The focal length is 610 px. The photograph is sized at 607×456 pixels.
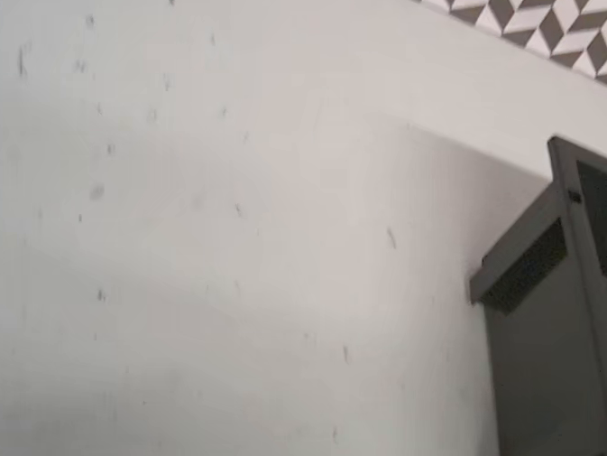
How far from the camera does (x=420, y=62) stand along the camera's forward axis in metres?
0.425

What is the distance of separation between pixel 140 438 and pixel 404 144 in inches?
8.56

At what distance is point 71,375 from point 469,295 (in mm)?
182

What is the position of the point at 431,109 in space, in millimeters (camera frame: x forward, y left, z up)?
(394, -88, 74)

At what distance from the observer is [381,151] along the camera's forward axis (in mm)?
344

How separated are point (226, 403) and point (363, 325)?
7.0 cm

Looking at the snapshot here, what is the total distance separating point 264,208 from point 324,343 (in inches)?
2.65

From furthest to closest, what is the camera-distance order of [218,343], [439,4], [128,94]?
1. [439,4]
2. [128,94]
3. [218,343]

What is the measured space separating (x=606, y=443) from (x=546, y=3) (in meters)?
0.390

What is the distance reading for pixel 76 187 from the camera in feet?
0.859

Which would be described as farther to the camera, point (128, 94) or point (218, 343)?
point (128, 94)

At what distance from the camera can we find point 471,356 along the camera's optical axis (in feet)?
0.917

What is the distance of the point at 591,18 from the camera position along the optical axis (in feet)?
1.572

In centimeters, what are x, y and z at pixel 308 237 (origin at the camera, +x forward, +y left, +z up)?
(28.7, -0.5, -0.4)

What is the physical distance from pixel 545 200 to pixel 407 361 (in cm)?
8.9

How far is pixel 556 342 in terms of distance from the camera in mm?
226

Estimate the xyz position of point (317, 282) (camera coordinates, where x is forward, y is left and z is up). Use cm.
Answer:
(27.4, -0.9, -2.2)

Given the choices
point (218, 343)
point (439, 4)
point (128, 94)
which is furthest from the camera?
point (439, 4)

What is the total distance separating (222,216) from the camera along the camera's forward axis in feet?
0.910

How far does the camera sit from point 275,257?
274 mm

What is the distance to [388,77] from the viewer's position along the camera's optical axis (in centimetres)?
39.7

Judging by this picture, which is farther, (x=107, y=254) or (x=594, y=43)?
(x=594, y=43)
